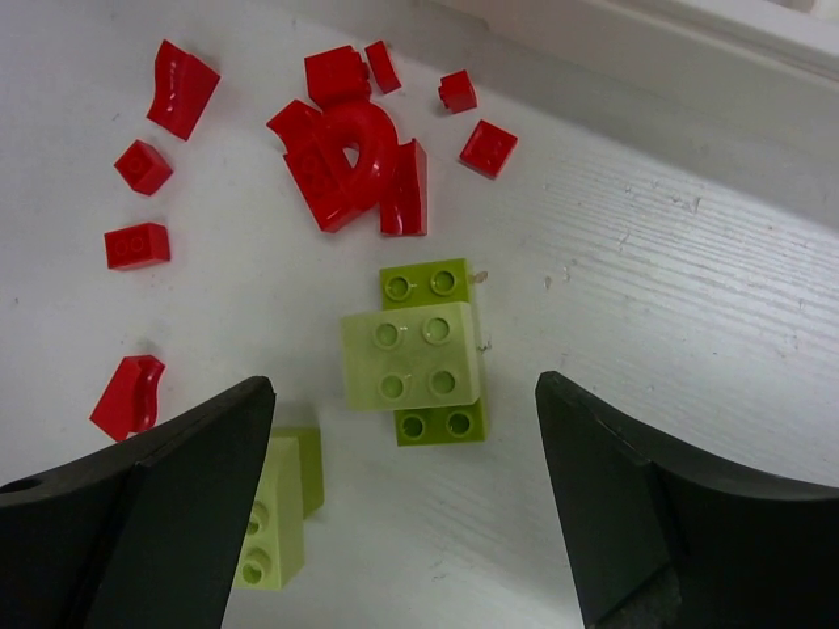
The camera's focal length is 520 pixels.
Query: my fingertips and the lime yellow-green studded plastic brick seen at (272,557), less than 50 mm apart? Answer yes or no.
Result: No
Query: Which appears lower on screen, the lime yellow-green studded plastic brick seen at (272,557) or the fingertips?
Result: The lime yellow-green studded plastic brick seen at (272,557) is lower in the 2D image.
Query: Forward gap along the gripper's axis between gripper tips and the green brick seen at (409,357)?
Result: 13 mm from the fingertips.
